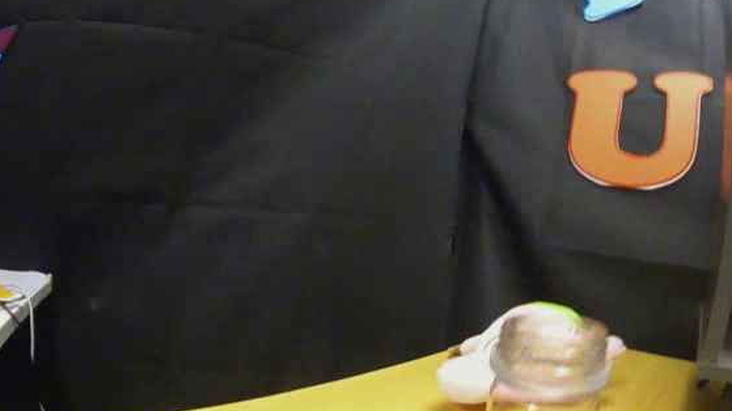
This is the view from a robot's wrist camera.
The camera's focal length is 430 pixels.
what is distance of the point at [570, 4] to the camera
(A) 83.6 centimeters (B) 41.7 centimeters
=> (A) 83.6 centimeters
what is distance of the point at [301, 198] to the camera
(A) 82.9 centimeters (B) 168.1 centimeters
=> (A) 82.9 centimeters
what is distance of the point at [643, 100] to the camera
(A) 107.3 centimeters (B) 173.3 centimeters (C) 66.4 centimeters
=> (C) 66.4 centimeters
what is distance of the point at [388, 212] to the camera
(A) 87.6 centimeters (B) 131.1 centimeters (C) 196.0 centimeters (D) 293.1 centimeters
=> (A) 87.6 centimeters
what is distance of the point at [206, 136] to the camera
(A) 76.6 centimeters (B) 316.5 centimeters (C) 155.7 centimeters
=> (A) 76.6 centimeters
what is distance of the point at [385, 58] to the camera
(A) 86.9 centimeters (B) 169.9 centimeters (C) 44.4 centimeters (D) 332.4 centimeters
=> (A) 86.9 centimeters
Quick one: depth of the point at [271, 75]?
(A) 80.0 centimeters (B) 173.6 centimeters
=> (A) 80.0 centimeters
